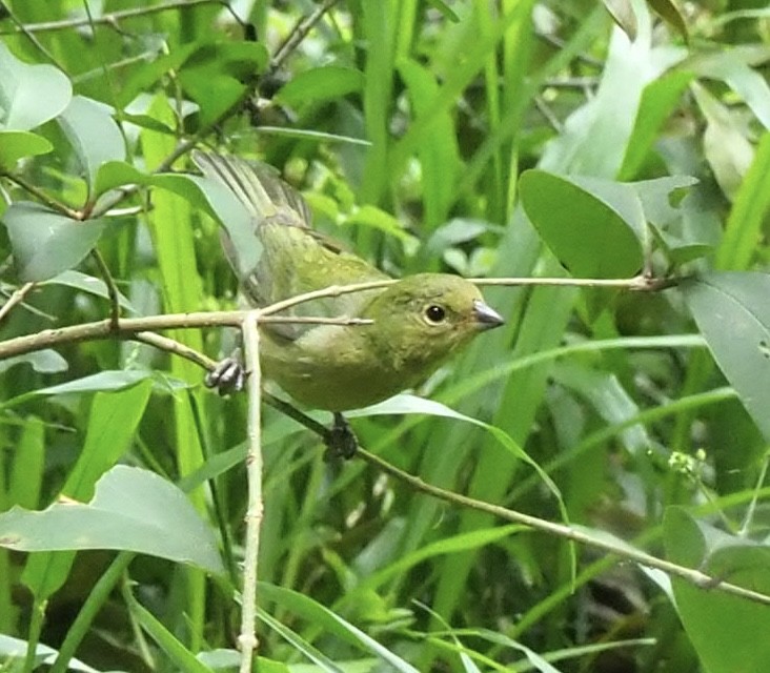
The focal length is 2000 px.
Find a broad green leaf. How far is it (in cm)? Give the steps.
Pixel: (87, 471)
Edge pixels: (35, 595), (132, 387)
Size in the image = √((132 − 35)² + (595 − 387)²) = 230 px
Actual size ≈ 5.9 cm
Depth = focal length × actual size / size in the image = 2000 × 5.9 / 230 = 51.3 cm
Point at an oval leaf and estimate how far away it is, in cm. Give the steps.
Pixel: (584, 224)
Edge pixels: (521, 180), (641, 264)
Size in the image = √((641 − 521)² + (264 − 180)²) = 146 px
Actual size ≈ 3.2 cm
Depth = focal length × actual size / size in the image = 2000 × 3.2 / 146 = 43.8 cm
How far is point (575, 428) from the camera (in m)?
0.681
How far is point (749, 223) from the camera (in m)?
0.644
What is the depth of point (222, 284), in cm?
70.5
